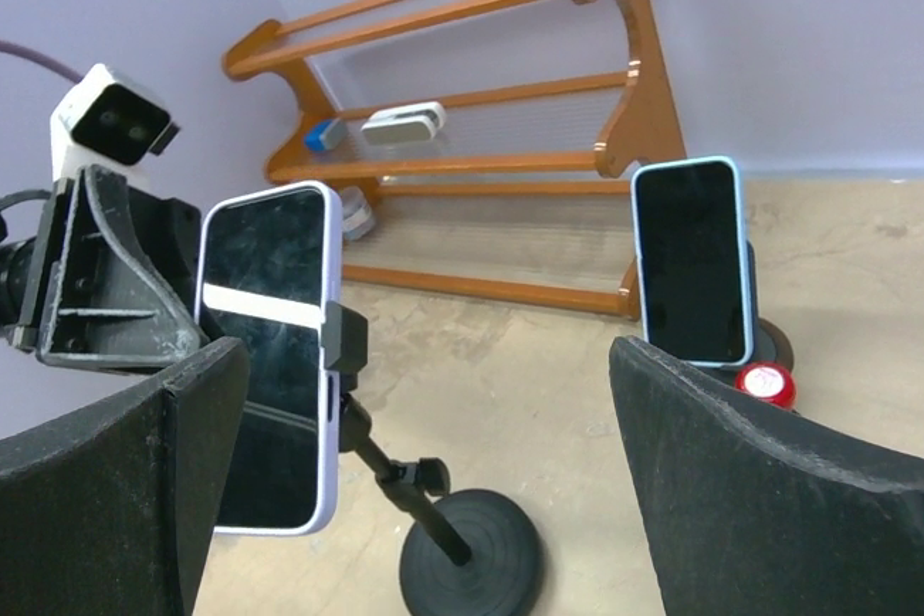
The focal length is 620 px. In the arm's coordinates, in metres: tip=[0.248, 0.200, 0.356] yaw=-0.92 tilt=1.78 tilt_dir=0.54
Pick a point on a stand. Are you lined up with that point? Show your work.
Stand: pixel (470, 565)
Where the gripper would land if it went straight down: below the image
Gap right in the image: about -0.123 m
Gap up in the image: about 0.126 m
Image right, in the arm's axes = (cos(yaw), sin(yaw)) = (cos(-0.92), sin(-0.92)) = (0.606, -0.796)
Image up, in the arm's axes = (-sin(yaw), cos(yaw)) = (0.796, 0.606)
Move = gap right * image right + gap up * image up = -0.123 * (0.606, -0.796) + 0.126 * (0.796, 0.606) = (0.026, 0.174) m
Goal = tip + move = (0.248, 0.200) + (0.026, 0.174) = (0.274, 0.374) m
Length of the move = sqrt(0.026^2 + 0.174^2) = 0.176 m
Lined up (within 0.02 m)? 0.176 >= 0.02, so no
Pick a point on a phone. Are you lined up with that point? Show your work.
Phone: pixel (270, 233)
Where the gripper would land if it went straight down: below the image
Gap right in the image: about -0.090 m
Gap up in the image: about 0.133 m
Image right, in the arm's axes = (cos(yaw), sin(yaw)) = (cos(-0.92), sin(-0.92)) = (0.606, -0.796)
Image up, in the arm's axes = (-sin(yaw), cos(yaw)) = (0.796, 0.606)
Move = gap right * image right + gap up * image up = -0.090 * (0.606, -0.796) + 0.133 * (0.796, 0.606) = (0.051, 0.152) m
Goal = tip + move = (0.248, 0.200) + (0.051, 0.152) = (0.299, 0.352) m
Length of the move = sqrt(0.051^2 + 0.152^2) = 0.160 m
Lined up (within 0.02 m)? 0.160 >= 0.02, so no
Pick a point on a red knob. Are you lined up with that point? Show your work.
Red knob: pixel (762, 378)
Where the gripper would land if it went straight down: below the image
Gap right in the image: about 0.114 m
Gap up in the image: about 0.170 m
Image right, in the arm's axes = (cos(yaw), sin(yaw)) = (cos(-0.92), sin(-0.92)) = (0.606, -0.796)
Image up, in the arm's axes = (-sin(yaw), cos(yaw)) = (0.796, 0.606)
Move = gap right * image right + gap up * image up = 0.114 * (0.606, -0.796) + 0.170 * (0.796, 0.606) = (0.204, 0.012) m
Goal = tip + move = (0.248, 0.200) + (0.204, 0.012) = (0.452, 0.212) m
Length of the move = sqrt(0.204^2 + 0.012^2) = 0.204 m
Lined up (within 0.02 m)? 0.204 >= 0.02, so no
